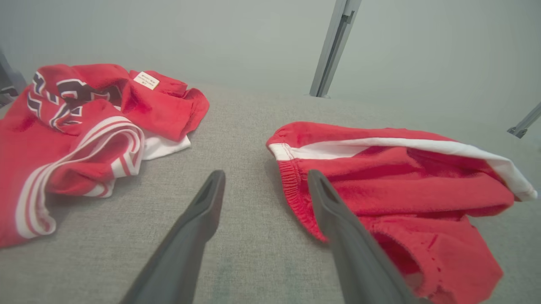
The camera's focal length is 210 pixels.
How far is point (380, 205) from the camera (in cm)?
17.9
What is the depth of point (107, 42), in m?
0.56
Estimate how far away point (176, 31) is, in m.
0.56
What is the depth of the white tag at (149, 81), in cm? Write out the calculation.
Real size ≈ 2.7 cm
Endpoints: (137, 75), (156, 85)
Size in the image = √((156 - 137)² + (85 - 75)²) = 21 px
Distance = focal length · real size / size in the image = 210 · 2.7 / 21 = 27.0 cm
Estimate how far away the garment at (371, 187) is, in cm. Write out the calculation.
Real size ≈ 21.0 cm
Endpoints: (267, 142), (479, 234)
Size in the image = √((479 - 267)² + (234 - 142)²) = 231 px
Distance = focal length · real size / size in the image = 210 · 21.0 / 231 = 19.1 cm
